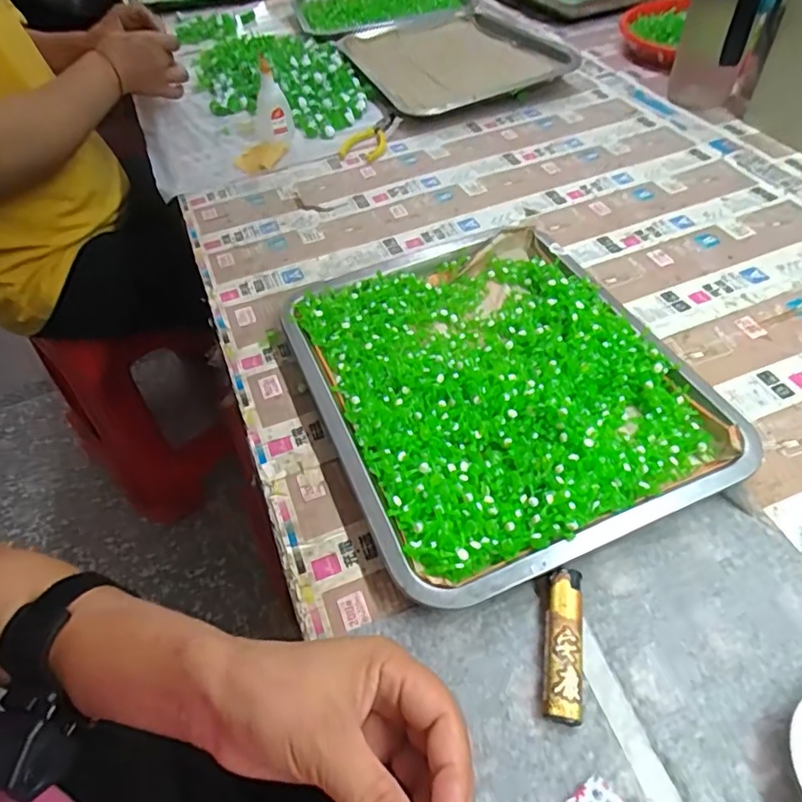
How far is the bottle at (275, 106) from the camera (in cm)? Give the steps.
Opposite edges: (266, 59), (260, 140)
Real size ≈ 11.2 cm
Apparent size = √((266 - 260)² + (140 - 59)²) = 81 px
Focal length ≈ 570 px
Depth = focal length · real size / apparent size = 570 · 11.2 / 81 = 78.8 cm
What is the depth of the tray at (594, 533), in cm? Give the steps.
Opposite edges: (392, 582), (751, 423)
Real size ≈ 30.7 cm
Apparent size = √((751 - 392)² + (582 - 423)²) = 393 px
Depth = focal length · real size / apparent size = 570 · 30.7 / 393 = 44.5 cm
